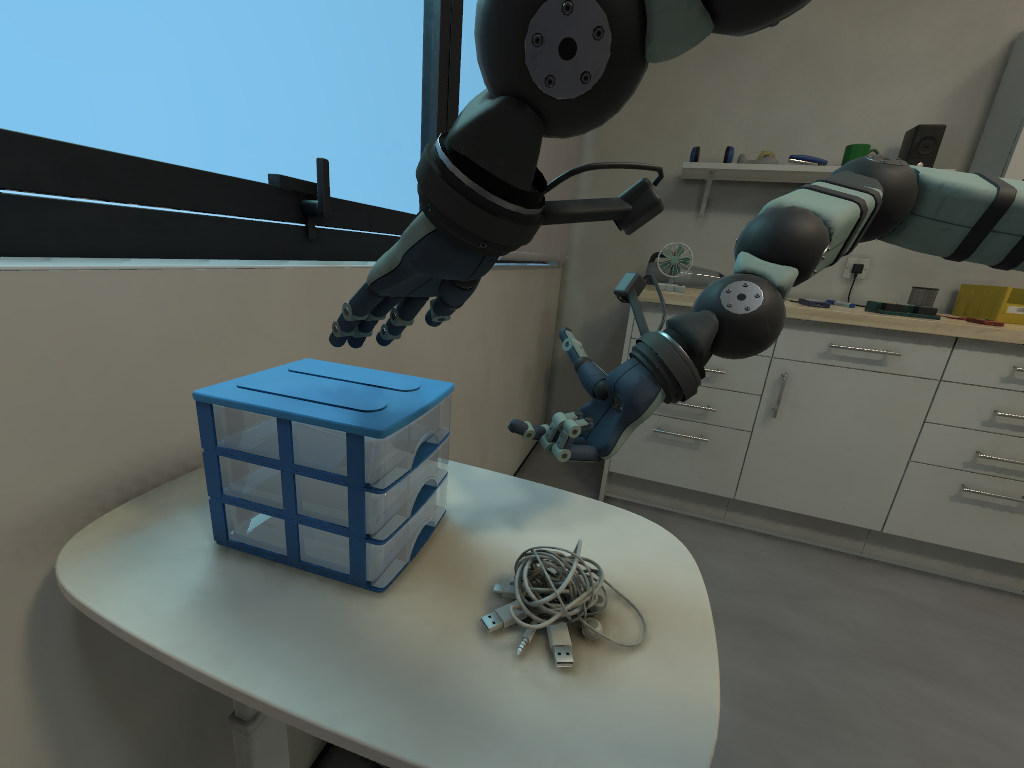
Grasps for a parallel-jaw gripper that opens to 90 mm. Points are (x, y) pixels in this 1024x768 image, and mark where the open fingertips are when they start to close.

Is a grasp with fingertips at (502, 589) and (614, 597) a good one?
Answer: Yes

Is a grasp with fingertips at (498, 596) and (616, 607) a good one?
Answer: Yes

